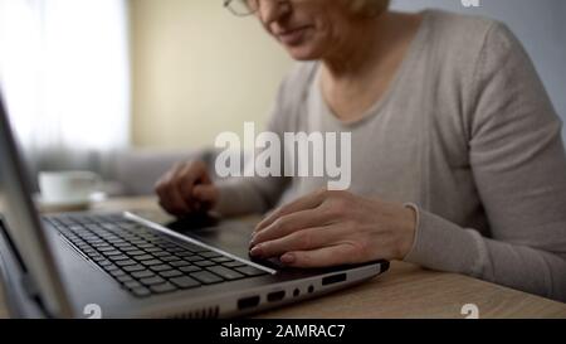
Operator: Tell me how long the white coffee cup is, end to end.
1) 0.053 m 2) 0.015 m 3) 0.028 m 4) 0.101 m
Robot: 4
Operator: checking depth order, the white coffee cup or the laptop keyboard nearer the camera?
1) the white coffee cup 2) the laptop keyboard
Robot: 2
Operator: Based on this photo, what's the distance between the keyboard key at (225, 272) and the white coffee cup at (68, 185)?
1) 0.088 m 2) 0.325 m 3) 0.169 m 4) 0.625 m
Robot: 4
